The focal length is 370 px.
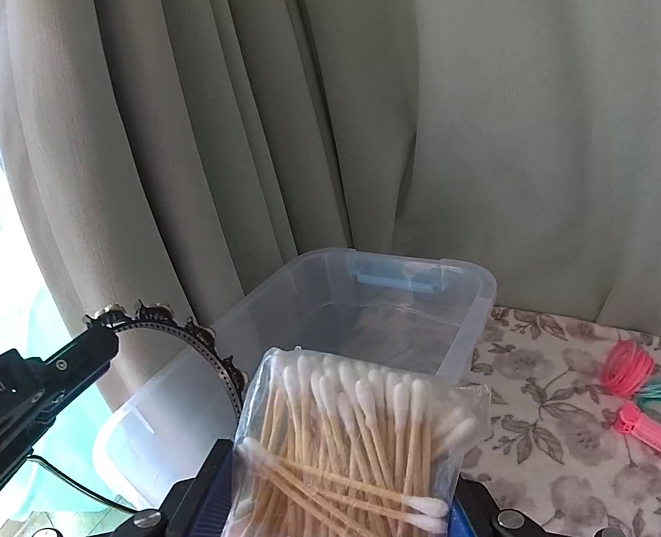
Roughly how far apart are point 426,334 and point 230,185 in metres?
0.25

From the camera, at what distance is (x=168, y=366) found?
26.9 centimetres

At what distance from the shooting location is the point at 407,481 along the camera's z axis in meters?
0.10

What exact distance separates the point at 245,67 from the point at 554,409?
517mm

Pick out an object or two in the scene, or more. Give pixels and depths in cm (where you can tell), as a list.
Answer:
- flowered tablecloth (590, 496): 22.9 cm
- pink hair roller (657, 436)
- headband (209, 345)
- clear plastic container (463, 339)

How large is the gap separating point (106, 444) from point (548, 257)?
500mm

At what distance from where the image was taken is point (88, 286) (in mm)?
227

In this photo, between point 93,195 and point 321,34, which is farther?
point 321,34

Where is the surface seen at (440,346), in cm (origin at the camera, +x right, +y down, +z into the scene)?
(11.1, 7.6, 35.7)

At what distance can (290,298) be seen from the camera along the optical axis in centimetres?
37.7

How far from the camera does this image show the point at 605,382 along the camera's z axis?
32.9 cm

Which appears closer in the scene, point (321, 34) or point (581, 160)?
point (581, 160)

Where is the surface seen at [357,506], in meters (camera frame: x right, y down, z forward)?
(0.008, 0.069, 0.093)

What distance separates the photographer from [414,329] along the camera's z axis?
365mm

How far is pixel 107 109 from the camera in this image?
8.11 inches

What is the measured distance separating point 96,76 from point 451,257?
45.2 cm

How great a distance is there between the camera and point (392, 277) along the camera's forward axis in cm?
35.4

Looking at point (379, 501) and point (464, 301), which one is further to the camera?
point (464, 301)
